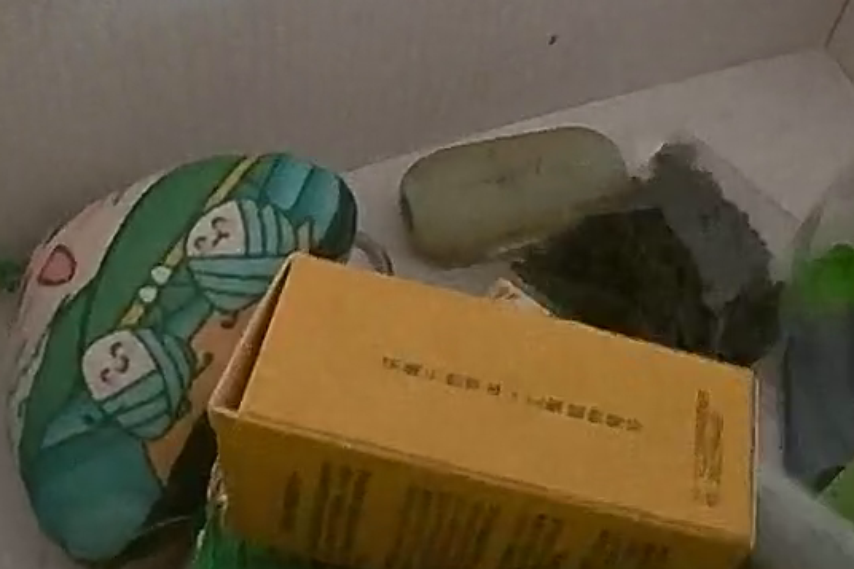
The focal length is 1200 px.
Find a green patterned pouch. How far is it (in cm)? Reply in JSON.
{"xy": [150, 329], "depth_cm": 18.8}
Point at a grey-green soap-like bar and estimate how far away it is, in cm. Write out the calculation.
Location: (509, 169)
Endpoints: (404, 224), (624, 158)
Size in pixels = sqrt((624 - 404)**2 + (224 - 158)**2) = 230 px
Physical size ~ 5.1 cm
Depth = focal length * physical size / size in pixels = 1200 * 5.1 / 230 = 26.6 cm
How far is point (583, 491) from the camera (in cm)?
15.0
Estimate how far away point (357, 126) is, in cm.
25.2
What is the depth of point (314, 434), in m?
0.148
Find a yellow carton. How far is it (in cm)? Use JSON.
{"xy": [486, 463], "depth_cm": 15.0}
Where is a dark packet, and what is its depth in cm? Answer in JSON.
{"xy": [655, 265], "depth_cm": 22.8}
